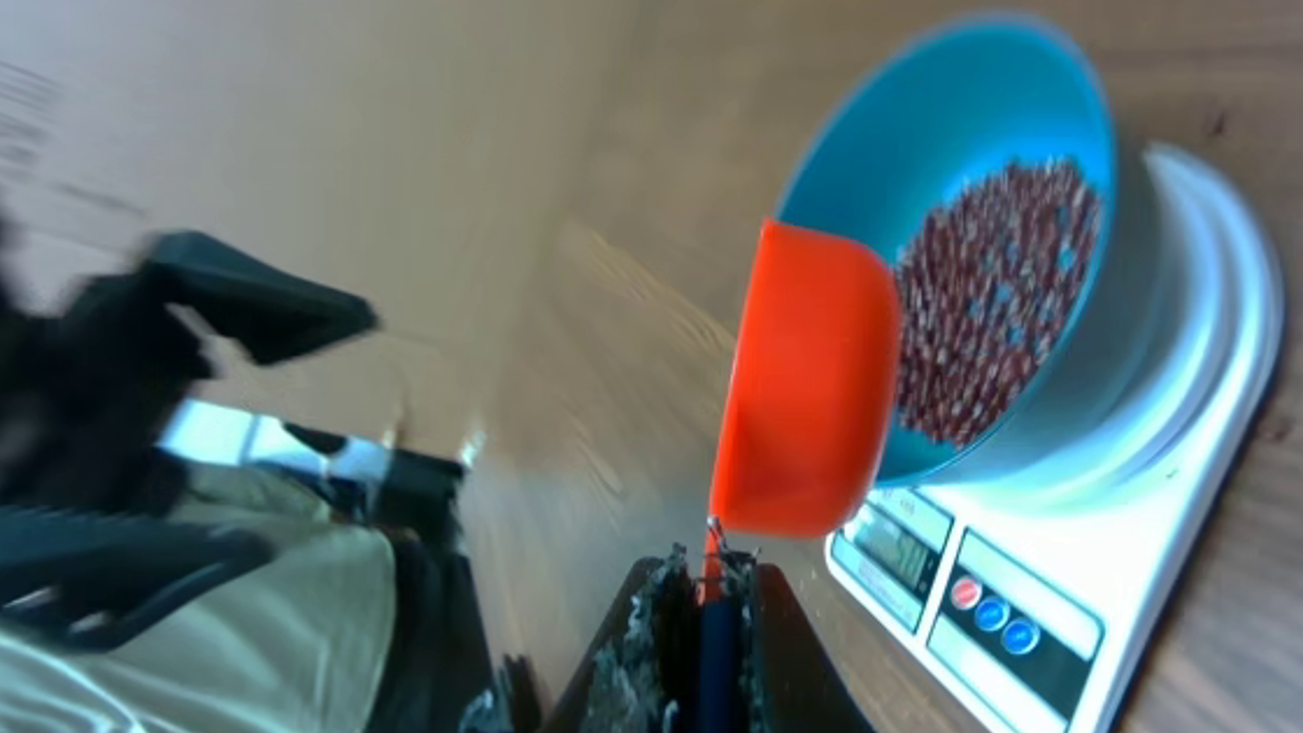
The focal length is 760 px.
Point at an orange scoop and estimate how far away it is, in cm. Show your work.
Pixel: (822, 315)
Endpoints: (784, 537), (840, 237)
Size in pixels = sqrt((840 - 784)^2 + (537 - 237)^2) = 305 px
Actual size ≈ 5.7 cm
Depth = focal length * actual size / size in pixels = 760 * 5.7 / 305 = 14.2 cm
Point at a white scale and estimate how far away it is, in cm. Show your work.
Pixel: (1013, 571)
Endpoints: (936, 675), (1276, 259)
Size in pixels = sqrt((1276 - 936)^2 + (675 - 259)^2) = 537 px
Actual size ≈ 19.5 cm
Depth = focal length * actual size / size in pixels = 760 * 19.5 / 537 = 27.6 cm
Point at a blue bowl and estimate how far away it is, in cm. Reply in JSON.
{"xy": [983, 98], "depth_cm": 29.0}
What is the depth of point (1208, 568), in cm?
24.4
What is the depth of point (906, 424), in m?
0.313
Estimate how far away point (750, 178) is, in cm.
59.8
